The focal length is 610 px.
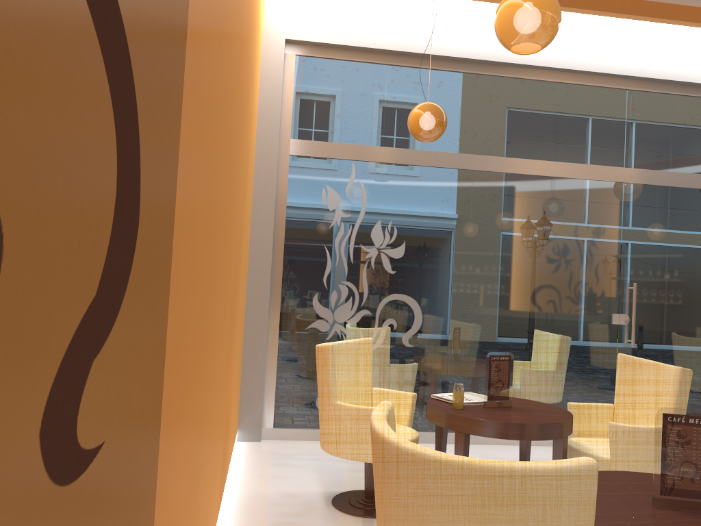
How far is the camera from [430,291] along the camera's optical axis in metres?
5.51

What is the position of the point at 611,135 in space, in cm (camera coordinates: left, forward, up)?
(-249, 579, 121)

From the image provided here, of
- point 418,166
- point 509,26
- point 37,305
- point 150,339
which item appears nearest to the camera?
point 37,305

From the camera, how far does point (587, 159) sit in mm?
5746

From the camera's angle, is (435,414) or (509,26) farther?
(435,414)

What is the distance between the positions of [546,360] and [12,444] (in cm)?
559

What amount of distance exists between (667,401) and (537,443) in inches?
78.2

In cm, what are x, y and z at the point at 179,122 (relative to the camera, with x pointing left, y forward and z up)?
(34, 123, 28)

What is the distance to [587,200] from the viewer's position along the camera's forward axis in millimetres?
5732

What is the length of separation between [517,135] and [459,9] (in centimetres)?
125

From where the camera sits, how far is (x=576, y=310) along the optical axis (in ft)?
18.6

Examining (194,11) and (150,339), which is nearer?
(150,339)

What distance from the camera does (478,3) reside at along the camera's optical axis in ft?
17.3

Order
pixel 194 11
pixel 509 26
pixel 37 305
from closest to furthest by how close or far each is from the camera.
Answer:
pixel 37 305, pixel 194 11, pixel 509 26

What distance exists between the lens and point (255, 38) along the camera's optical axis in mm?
4150

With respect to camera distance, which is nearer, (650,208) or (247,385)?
(247,385)

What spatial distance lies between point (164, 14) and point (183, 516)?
133 centimetres

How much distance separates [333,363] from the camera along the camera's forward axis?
3.63 meters

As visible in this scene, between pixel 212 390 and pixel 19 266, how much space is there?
6.55ft

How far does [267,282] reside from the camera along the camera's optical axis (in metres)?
5.23

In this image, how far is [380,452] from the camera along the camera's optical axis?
5.28ft

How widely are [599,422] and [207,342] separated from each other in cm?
304

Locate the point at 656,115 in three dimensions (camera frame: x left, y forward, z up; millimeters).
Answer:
(-2946, 5851, 1422)
